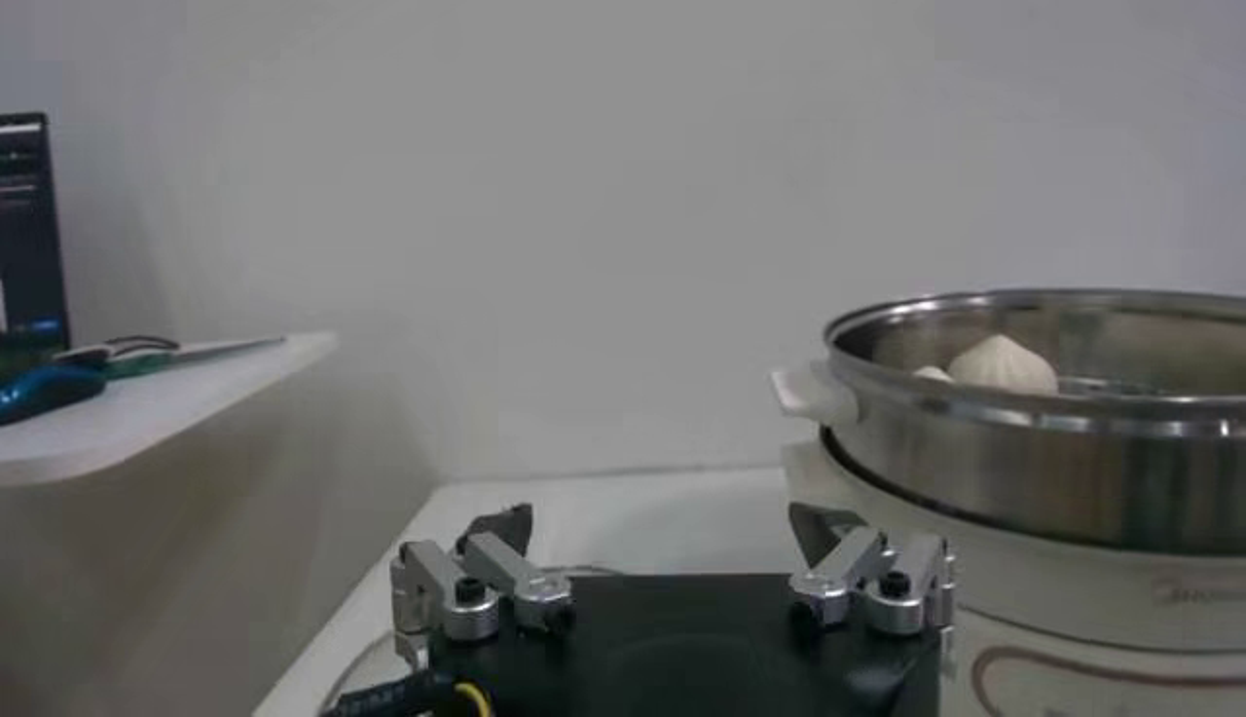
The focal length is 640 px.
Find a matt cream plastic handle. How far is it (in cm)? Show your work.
Position in the image: (810, 394)
Edge pixels: (780, 404), (848, 389)
Span in pixels = √((848 - 780)² + (404 - 389)²) = 70 px
Real span ≈ 4.2 cm
Distance from the camera = focal length · real span / span in pixels = 640 · 4.2 / 70 = 38.4 cm
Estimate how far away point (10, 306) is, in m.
0.631
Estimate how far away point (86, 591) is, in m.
0.868
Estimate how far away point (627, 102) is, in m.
0.672
